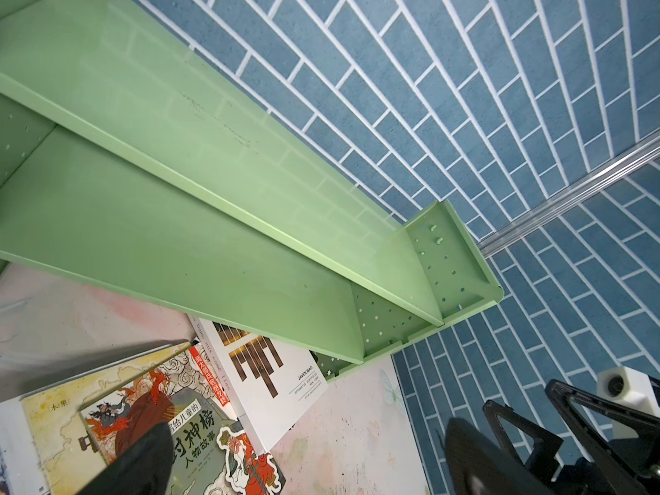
distance from camera to point column 602, row 207? A rough figure will do. Reply in plain English.
The z-distance from the camera to point column 602, row 207 is 68 cm.

Estimate the distance from the camera to point column 67, row 191. A rough figure will do. Reply in plain English.
Looking through the camera, point column 67, row 191 is about 27 cm away.

Tell me if point column 319, row 292 is farther away than point column 39, row 225.
yes

Does point column 572, row 330 fall at a range of less than 100 cm from the camera?
yes

Measure how far point column 572, row 330 and point column 39, row 225 are from each other. A rough figure will do. Reply in plain English.
Point column 39, row 225 lies at a distance from point column 572, row 330 of about 89 cm.

Measure how far point column 367, row 374 and point column 596, row 60 are from each other. A rough figure will do. Reply in plain English.
distance from point column 367, row 374 to point column 596, row 60 is roughly 68 cm

